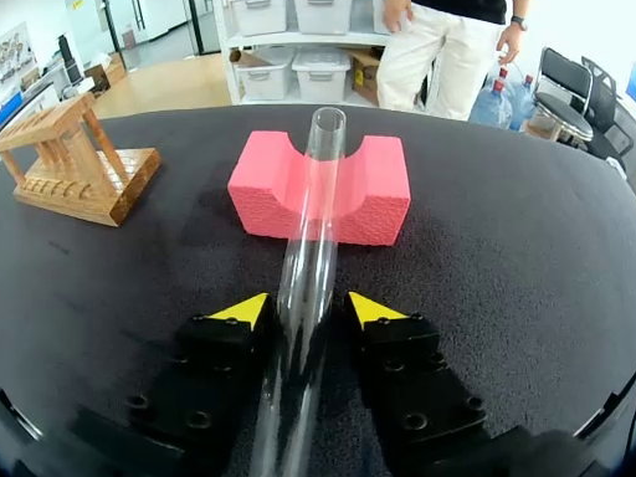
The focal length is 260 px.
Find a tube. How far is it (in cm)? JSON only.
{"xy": [291, 384], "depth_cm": 7.9}
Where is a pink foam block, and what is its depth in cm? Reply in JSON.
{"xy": [266, 185], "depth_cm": 11.2}
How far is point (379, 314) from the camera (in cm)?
8.4
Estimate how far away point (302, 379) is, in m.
0.081
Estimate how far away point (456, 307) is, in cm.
10.7
